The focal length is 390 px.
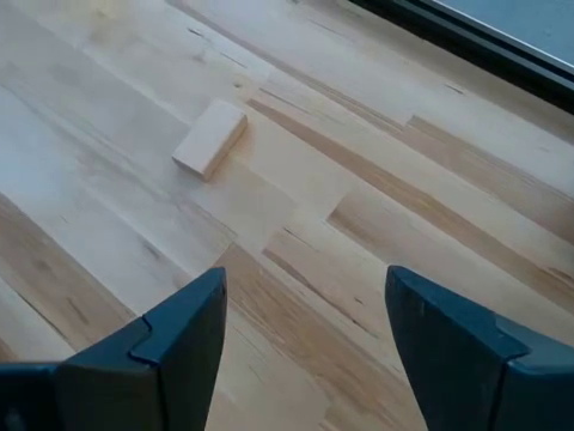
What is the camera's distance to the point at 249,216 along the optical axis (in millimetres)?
288

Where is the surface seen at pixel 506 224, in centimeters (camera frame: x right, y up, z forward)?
(15.6, -0.6, 28.0)

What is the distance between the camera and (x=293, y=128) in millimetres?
312

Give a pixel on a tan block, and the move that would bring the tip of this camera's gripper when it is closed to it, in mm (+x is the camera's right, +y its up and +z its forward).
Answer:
[209, 137], offset (-66, 79, 186)

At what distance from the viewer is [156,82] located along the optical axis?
33.2 cm

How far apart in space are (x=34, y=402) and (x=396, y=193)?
0.910ft

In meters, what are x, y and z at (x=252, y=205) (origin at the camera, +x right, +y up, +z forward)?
(-0.026, 0.008, 0.291)

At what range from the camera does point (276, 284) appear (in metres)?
0.271

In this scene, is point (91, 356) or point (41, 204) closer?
point (91, 356)

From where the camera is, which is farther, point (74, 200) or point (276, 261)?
point (74, 200)

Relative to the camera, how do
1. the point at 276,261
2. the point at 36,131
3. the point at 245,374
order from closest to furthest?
the point at 245,374
the point at 276,261
the point at 36,131

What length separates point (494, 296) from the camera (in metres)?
0.263

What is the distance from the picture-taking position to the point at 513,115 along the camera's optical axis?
0.309 meters

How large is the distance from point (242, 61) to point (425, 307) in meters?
0.303

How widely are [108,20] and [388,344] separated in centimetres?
36.9

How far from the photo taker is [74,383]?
0.127 ft

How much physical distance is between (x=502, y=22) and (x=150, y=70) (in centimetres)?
30.7

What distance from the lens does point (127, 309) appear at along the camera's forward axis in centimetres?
26.7
